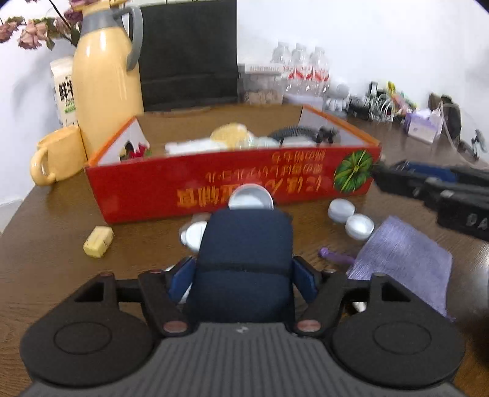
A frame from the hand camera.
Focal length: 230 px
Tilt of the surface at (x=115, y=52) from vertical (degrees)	15
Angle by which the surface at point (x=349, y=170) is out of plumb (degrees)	2
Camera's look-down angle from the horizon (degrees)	34
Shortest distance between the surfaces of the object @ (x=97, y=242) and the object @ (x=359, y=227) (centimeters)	23.3
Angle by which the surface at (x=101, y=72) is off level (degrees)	86
